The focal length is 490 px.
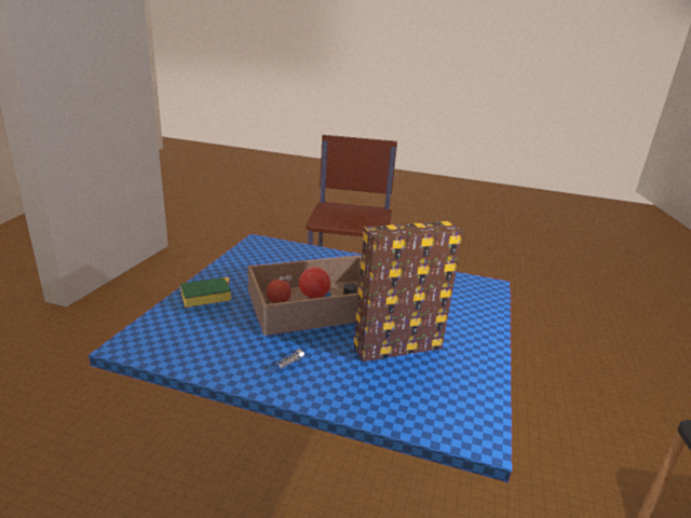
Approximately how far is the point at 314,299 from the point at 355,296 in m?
0.097

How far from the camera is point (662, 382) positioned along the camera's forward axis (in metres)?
2.258

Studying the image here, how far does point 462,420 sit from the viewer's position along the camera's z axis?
873mm

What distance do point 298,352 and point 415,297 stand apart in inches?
10.26

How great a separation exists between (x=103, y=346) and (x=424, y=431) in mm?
664

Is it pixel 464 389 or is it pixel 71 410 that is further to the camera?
pixel 71 410

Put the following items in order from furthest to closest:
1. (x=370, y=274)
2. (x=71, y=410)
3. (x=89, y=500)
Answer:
1. (x=71, y=410)
2. (x=89, y=500)
3. (x=370, y=274)

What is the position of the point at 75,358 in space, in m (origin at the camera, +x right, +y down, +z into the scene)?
(-1.189, 0.439, 2.139)

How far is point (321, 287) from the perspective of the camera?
43.24 inches

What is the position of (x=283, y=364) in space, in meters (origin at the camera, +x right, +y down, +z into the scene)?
(-0.122, 0.207, 0.958)

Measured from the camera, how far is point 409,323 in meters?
1.005

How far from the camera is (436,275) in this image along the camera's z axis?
97.5cm

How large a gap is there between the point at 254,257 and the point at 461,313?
61.3cm

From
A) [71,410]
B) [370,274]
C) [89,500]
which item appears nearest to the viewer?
[370,274]

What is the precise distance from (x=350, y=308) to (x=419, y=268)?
0.234 m

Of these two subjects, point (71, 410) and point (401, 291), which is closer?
point (401, 291)

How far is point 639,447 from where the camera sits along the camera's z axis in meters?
1.880

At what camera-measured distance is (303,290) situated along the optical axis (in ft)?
3.626

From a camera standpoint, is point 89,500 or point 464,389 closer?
point 464,389

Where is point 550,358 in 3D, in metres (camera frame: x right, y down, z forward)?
(0.997, 0.487, 2.371)

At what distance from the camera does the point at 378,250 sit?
2.966 ft

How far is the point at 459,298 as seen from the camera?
50.47 inches

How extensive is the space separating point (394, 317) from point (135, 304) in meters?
1.997
